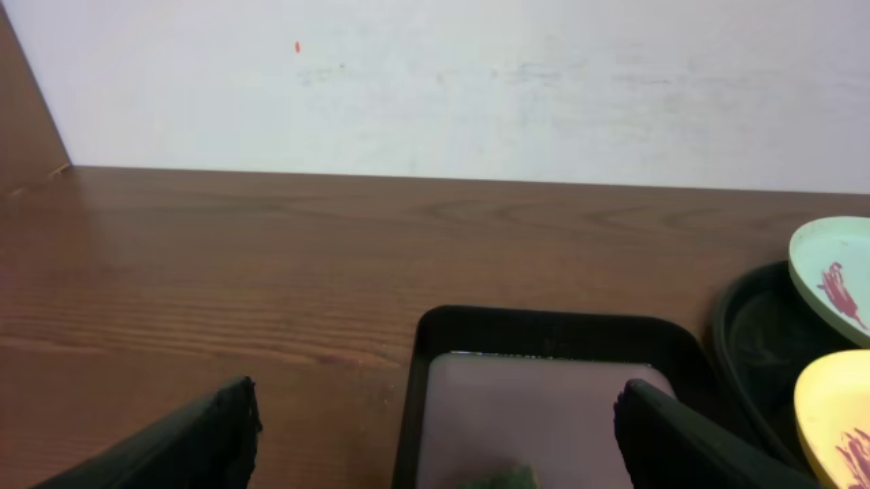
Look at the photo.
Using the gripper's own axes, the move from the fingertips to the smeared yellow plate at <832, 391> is 25.7 centimetres to the right, 13.8 centimetres down and 14.3 centimetres forward.
